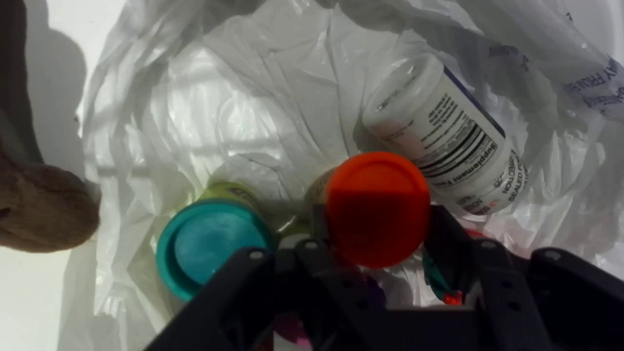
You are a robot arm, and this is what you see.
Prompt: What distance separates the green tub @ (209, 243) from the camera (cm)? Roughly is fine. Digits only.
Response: 15

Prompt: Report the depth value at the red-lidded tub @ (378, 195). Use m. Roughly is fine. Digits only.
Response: 0.16

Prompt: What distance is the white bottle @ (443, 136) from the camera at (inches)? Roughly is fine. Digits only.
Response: 6

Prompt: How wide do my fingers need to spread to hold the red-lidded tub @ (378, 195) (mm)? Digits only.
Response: 46

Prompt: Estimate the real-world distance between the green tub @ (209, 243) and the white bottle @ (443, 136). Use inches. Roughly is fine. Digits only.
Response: 5

